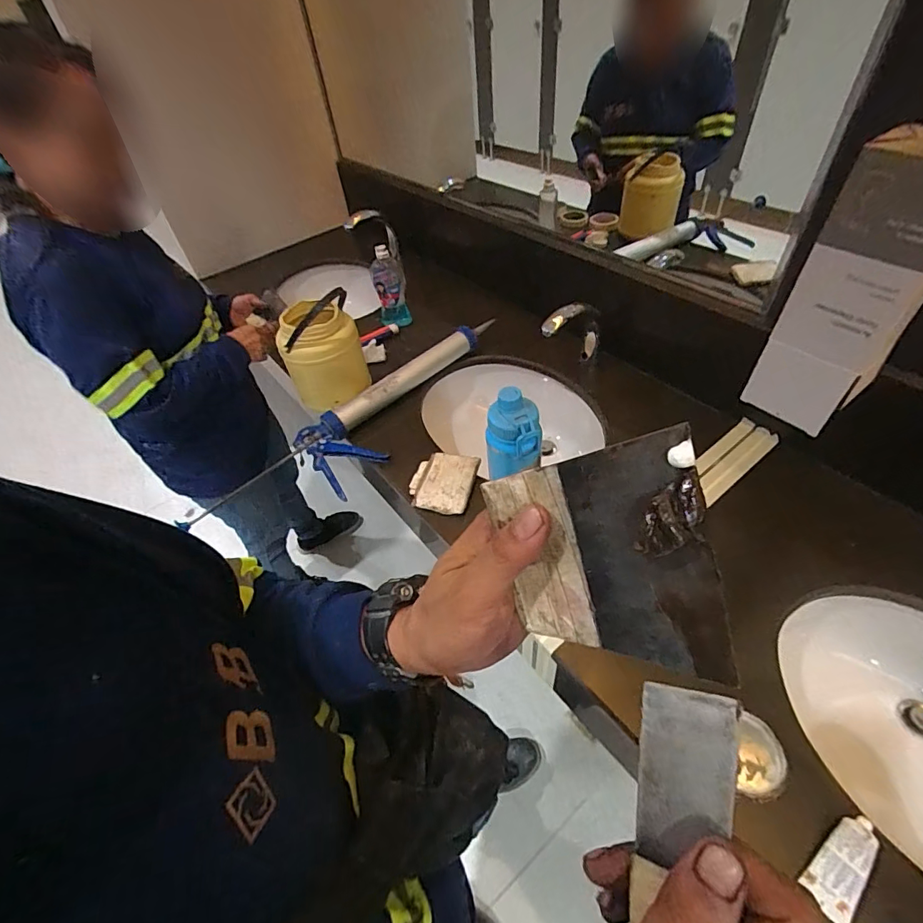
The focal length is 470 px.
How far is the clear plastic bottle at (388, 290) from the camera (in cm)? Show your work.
Edge pixels: (379, 244), (401, 327)
Physical size parallel to the image plane ≈ 22.0 cm
Apparent size = √((401 − 379)² + (327 − 244)²) = 86 px
Depth = focal length × physical size ÷ apparent size = 470 × 22.0 ÷ 86 = 120.2 cm
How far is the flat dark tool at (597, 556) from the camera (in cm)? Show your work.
Edge pixels: (673, 425), (728, 688)
Physical size parallel to the image plane ≈ 12.0 cm
Apparent size = √((728 − 673)² + (688 − 425)²) = 269 px
Depth = focal length × physical size ÷ apparent size = 470 × 12.0 ÷ 269 = 21.0 cm
